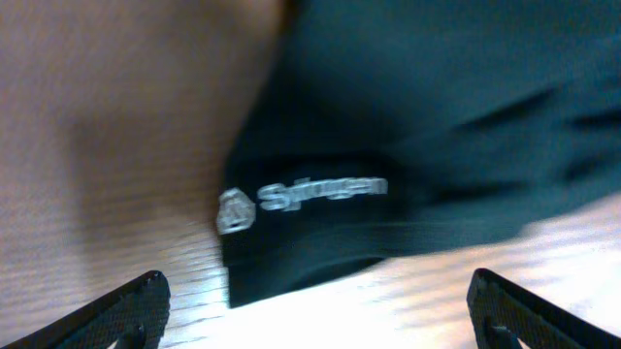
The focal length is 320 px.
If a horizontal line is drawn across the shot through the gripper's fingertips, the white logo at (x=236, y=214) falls above it.
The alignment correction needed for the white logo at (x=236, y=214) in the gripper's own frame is 0.028 metres left and 0.005 metres up.
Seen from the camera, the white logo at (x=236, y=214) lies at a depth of 0.121 metres.
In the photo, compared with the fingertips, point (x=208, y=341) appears lower.
